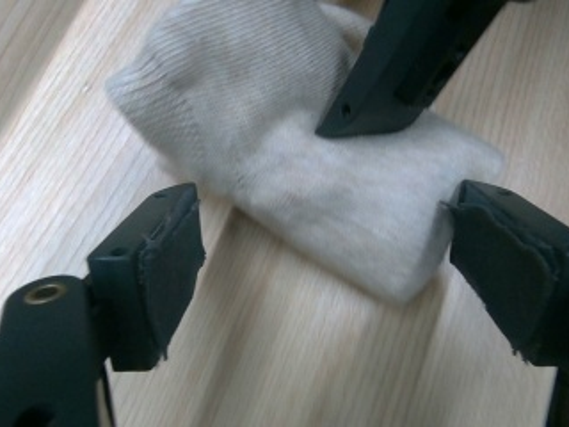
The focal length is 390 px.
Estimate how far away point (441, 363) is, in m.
0.11
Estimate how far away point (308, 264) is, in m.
0.11
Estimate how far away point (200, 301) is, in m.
0.11
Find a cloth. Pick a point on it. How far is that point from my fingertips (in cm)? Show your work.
Where the fingertips would meet: pixel (333, 239), depth: about 11.4 cm
Cloth: pixel (228, 84), depth: about 8.5 cm
Ahead = object depth - fingertip depth = 8.5 - 11.4 = -2.9 cm
Right of the fingertips: about -2.5 cm
Down from the fingertips: about -3.6 cm
Straight-line distance = sqrt(ahead^2 + right^2 + down^2) = sqrt((-2.9)^2 + (-2.5)^2 + (-3.6)^2) = 5.3 cm
